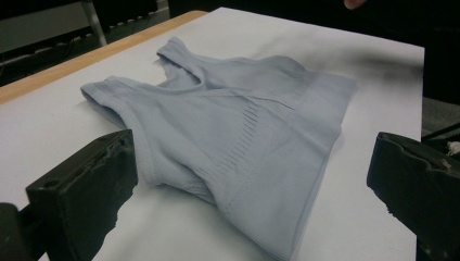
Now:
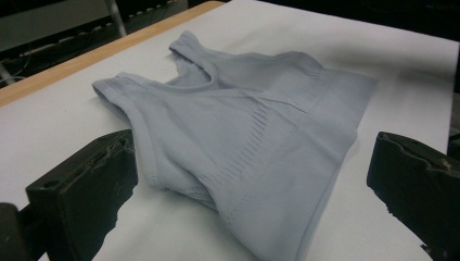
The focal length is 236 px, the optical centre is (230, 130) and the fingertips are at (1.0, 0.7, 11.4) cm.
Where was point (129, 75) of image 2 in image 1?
[119, 78]
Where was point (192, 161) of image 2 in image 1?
[188, 156]
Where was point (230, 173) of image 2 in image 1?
[225, 166]
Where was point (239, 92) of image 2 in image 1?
[229, 92]
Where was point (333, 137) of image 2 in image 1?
[320, 132]
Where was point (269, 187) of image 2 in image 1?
[263, 178]
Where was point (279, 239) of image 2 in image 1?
[276, 225]
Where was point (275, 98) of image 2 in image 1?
[264, 96]
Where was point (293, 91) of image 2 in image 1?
[280, 91]
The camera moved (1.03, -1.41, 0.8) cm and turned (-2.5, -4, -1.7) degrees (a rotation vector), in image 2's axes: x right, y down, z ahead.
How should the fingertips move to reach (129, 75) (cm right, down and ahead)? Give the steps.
In image 1: (119, 78)
Lens distortion: small
With the camera's turn undone = (119, 78) rotated by (2.5, 4, 1.7) degrees = (139, 66)
Parallax in x = 139 - 129 = 10 px
Pixels from centre = 139 - 230 = -91 px
Depth = (focal length · move right - pixels from centre · move ahead) / parallax = (236 · 1.03 - (-91) · 0.8) / 10 = (243.08 - (-72.8)) / 10 = 315.88 / 10 = 31.6 cm
Right of the camera = (x - centre x) · depth / focal length = (129 - 230) · 31.6 / 236 = -13.5 cm
Down from the camera = (y - centre y) · depth / focal length = (75 - 130) · 31.6 / 236 = -7.4 cm
From the fingertips = (right, down, depth) - fingertips = (-13.5, -7.4, 31.6) - (1.0, 0.7, 11.4) = (-14.5, -8.1, 20.2) cm
Between the fingers? no
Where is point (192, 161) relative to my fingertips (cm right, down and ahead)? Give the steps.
In image 1: (188, 156)
Lens distortion: small
With the camera's turn undone = (188, 156) rotated by (2.5, 4, 1.7) degrees = (204, 144)
Parallax in y = 144 - 161 = -17 px
Pixels from centre = 144 - 130 = 14 px
Depth = (focal length · move down - pixels from centre · move ahead) / parallax = (236 · (-1.41) - 14 · 0.8) / (-17) = (-332.76 - 11.2) / (-17) = -343.96 / (-17) = 20.2 cm
Right of the camera = (x - centre x) · depth / focal length = (192 - 230) · 20.2 / 236 = -3.3 cm
Down from the camera = (y - centre y) · depth / focal length = (161 - 130) · 20.2 / 236 = 2.7 cm
From the fingertips = (right, down, depth) - fingertips = (-3.3, 2.7, 20.2) - (1.0, 0.7, 11.4) = (-4.3, 2.0, 8.8) cm
Between the fingers? no
